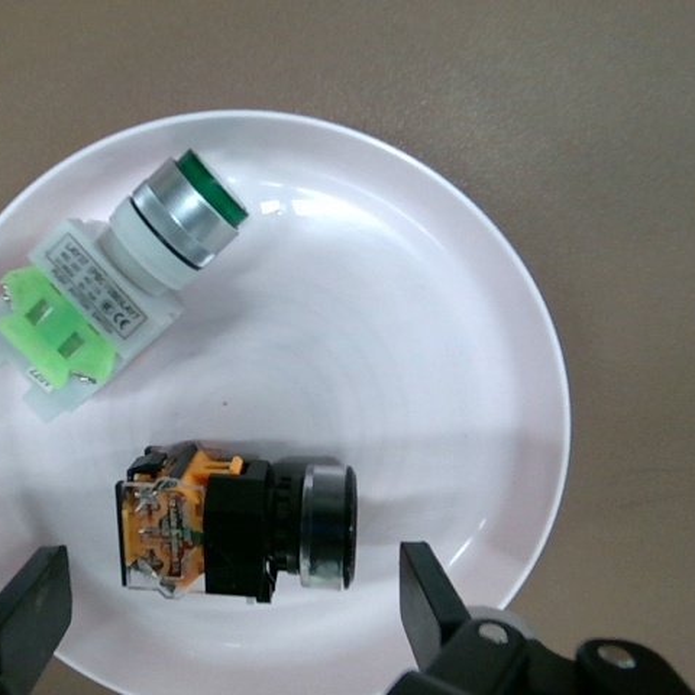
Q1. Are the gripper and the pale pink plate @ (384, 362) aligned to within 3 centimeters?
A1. no

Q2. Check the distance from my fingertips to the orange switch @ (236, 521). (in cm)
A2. 1.6

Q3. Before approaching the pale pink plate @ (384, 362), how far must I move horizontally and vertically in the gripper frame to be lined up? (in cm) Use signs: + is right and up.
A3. [4.6, 5.5]

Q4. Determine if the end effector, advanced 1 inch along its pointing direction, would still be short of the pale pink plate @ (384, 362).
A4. no

